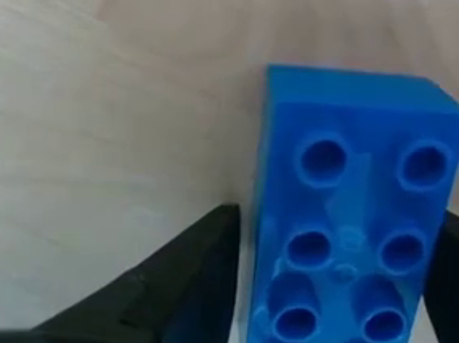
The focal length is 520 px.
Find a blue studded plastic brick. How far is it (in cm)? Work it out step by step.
Location: (363, 130)
Edge pixels: (256, 232), (432, 248)
Span in pixels = √((432 - 256)² + (248 - 232)²) = 177 px
Actual span ≈ 2.9 cm
Depth = focal length · actual span / span in pixels = 520 · 2.9 / 177 = 8.5 cm
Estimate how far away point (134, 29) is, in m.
0.089
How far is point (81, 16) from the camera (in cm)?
8.8
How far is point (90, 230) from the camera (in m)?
0.104
